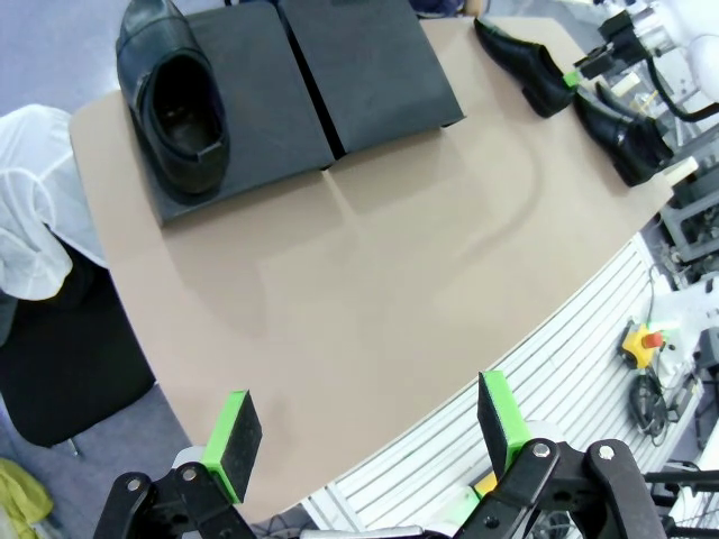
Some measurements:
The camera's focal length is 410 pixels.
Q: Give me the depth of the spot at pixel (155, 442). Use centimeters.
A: Maybe 112.9 centimeters.
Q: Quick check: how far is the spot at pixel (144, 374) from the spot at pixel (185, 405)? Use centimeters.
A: Straight line: 52.5 centimeters.
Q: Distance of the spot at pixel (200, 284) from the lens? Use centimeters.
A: I'd say 45.2 centimeters.
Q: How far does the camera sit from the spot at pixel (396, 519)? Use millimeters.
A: Around 574 millimeters.
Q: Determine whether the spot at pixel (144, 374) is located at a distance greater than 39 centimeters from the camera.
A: yep
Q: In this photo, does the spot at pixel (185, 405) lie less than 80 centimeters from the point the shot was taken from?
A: yep
